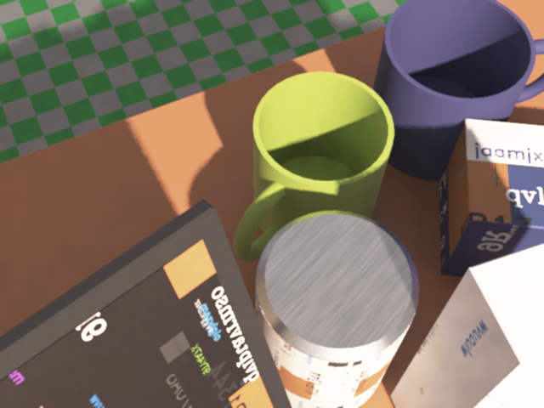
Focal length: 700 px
[request] Of point <23, 63> and point <367, 405>, which one is farther from the camera?
[reply] Point <23, 63>
[request] Of the mug @ <314, 147> and the can @ <334, 306>, which one is farther from the camera?
[reply] The mug
[request] Of point <254, 41> and point <247, 229>, which one is farther from the camera?
[reply] Point <254, 41>
